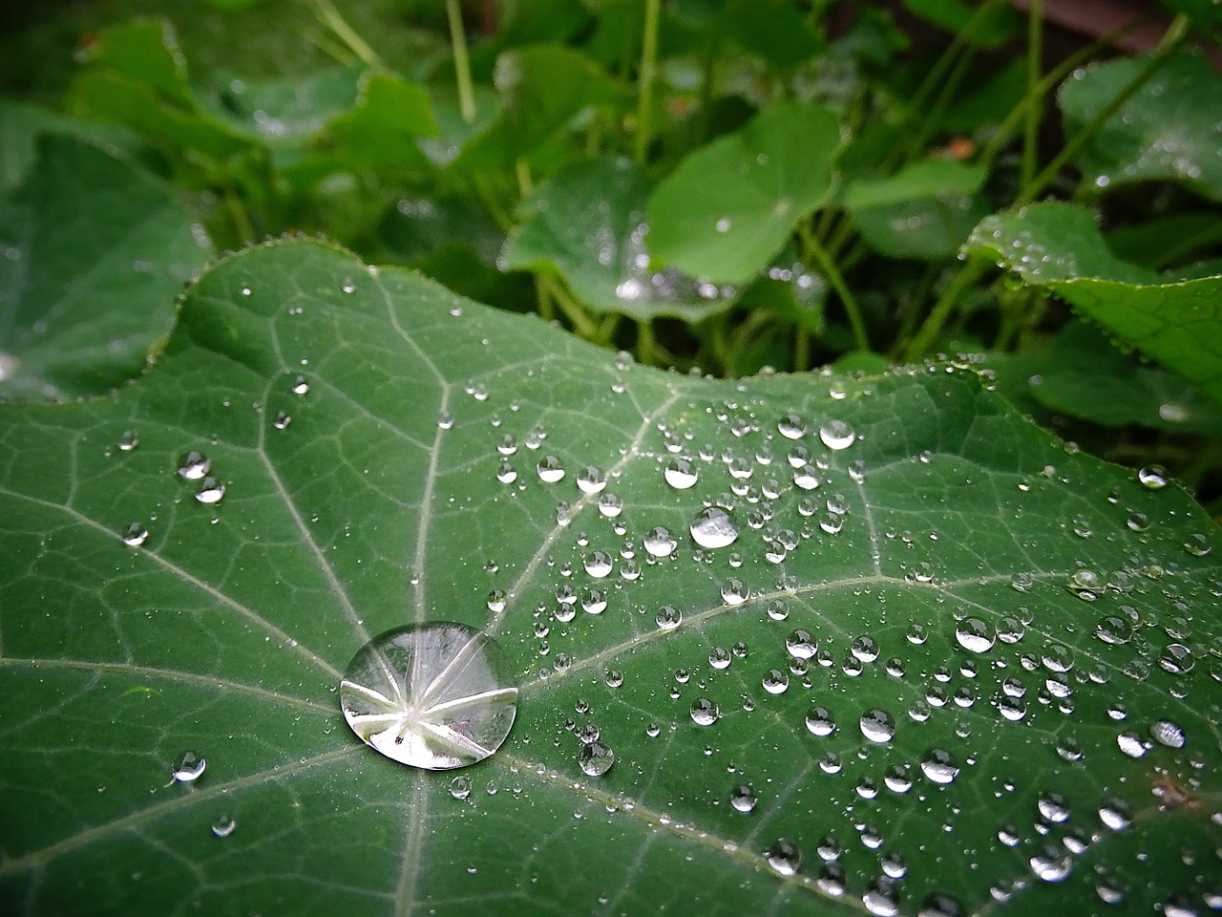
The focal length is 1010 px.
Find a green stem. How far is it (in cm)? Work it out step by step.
Location: (1107, 112)
Opposite edges: (1020, 204), (1186, 16)
Span in the image = √((1186 − 1020)² + (204 − 16)²) = 251 px
Actual span ≈ 4.9 cm
Distance = focal length × actual span / span in the image = 1010 × 4.9 / 251 = 19.7 cm
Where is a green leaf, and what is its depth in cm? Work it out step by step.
Location: (605, 245)
Opposite edges: (535, 193), (707, 315)
Span in the image = √((707 − 535)² + (315 − 193)²) = 211 px
Actual span ≈ 4.3 cm
Distance = focal length × actual span / span in the image = 1010 × 4.3 / 211 = 20.6 cm
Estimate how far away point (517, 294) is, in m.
0.223
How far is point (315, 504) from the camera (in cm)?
13.6
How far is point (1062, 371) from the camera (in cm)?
18.0
